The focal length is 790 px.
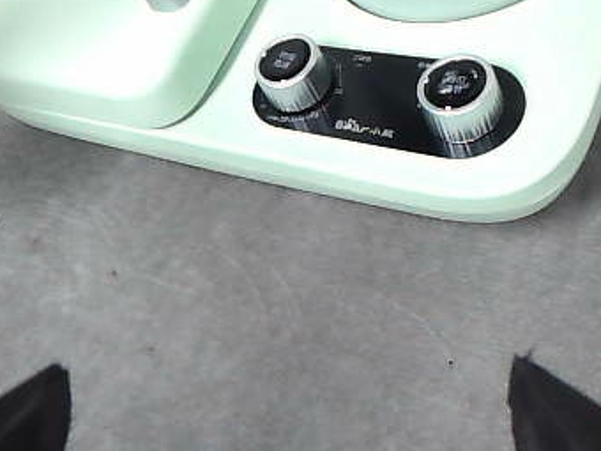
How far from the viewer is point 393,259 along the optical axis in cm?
38.8

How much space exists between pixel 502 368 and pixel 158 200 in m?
0.221

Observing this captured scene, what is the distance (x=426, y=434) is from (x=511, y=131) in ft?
0.434

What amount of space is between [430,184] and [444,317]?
0.066 m

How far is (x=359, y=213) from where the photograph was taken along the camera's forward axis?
1.339 ft

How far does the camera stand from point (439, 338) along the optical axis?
14.18 inches

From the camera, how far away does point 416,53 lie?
14.66 inches

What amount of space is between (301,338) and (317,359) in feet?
0.047

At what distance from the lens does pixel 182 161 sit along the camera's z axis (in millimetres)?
430

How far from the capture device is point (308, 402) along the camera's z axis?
1.209ft

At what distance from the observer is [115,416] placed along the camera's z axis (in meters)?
0.402

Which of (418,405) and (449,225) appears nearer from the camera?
(418,405)

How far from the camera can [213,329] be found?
0.406 m

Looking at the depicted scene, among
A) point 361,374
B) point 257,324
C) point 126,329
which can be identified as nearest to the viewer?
point 361,374

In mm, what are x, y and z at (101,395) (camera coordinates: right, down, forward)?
(-102, 87, 412)

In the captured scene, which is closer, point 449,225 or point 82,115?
point 449,225

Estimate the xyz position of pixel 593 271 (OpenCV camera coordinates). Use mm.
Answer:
(127, 20, 350)

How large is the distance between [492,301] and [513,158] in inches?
2.75

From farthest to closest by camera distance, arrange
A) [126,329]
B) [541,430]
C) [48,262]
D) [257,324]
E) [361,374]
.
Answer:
[48,262], [126,329], [257,324], [361,374], [541,430]

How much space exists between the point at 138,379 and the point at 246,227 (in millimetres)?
96

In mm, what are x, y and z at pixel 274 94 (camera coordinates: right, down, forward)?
(-12, -62, 374)

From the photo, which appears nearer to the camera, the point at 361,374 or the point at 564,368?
the point at 564,368

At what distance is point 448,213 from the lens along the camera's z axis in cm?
34.5
